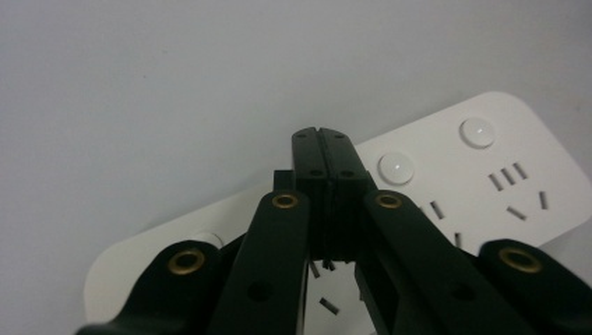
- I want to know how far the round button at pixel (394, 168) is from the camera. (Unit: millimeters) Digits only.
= 128
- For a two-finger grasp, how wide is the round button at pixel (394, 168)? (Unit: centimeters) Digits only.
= 1.6
